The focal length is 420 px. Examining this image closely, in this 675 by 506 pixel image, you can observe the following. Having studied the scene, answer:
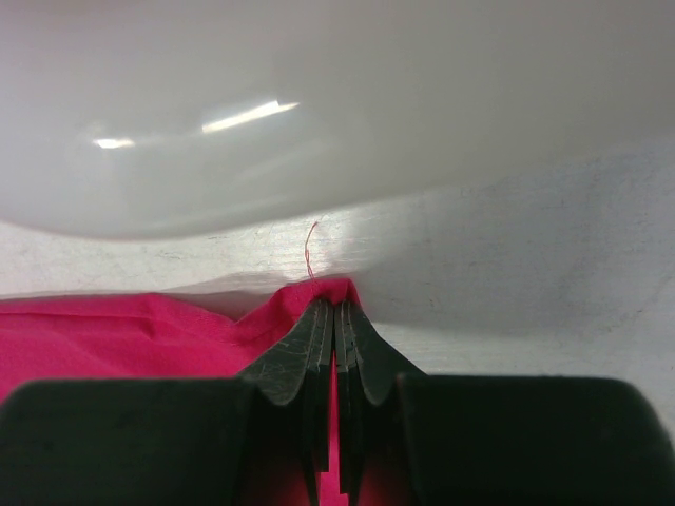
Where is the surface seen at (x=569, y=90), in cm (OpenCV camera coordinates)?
(6.1, -4.2, 10.7)

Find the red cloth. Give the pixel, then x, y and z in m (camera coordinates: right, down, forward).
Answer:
(127, 337), at (-0.089, 0.037, 0.177)

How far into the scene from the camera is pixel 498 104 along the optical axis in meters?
0.113

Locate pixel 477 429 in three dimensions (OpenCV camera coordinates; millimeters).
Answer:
(10, 13, 30)

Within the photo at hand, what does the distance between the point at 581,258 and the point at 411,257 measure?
0.051 meters

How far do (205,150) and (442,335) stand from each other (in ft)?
0.340

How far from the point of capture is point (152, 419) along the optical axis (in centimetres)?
3.1

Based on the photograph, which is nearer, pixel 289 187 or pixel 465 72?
pixel 465 72

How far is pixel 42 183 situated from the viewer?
0.528 feet

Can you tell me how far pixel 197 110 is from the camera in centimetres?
13.3

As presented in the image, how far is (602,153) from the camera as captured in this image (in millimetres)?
111

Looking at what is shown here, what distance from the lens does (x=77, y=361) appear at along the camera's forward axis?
0.630ft

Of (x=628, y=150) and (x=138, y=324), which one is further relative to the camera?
(x=138, y=324)

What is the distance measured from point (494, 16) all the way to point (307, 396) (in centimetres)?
10.2

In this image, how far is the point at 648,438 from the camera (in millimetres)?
30

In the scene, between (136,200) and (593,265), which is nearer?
(593,265)

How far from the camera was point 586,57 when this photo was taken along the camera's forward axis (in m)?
0.103

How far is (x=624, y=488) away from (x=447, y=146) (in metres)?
0.105
